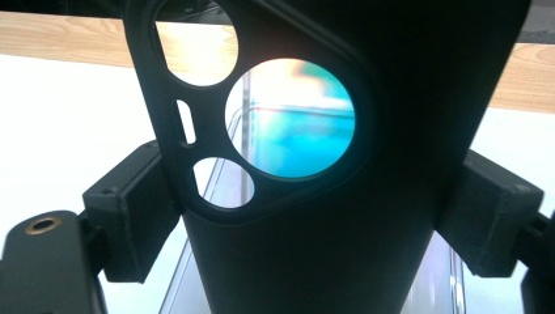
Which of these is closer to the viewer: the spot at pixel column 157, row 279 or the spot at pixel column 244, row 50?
the spot at pixel column 244, row 50
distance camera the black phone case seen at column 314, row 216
about 3.2 inches
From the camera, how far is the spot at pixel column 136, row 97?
about 10.4 inches
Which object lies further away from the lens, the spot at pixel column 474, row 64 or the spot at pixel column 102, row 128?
the spot at pixel column 102, row 128
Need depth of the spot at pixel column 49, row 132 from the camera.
about 10.1 inches
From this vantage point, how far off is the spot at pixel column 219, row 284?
about 3.9 inches
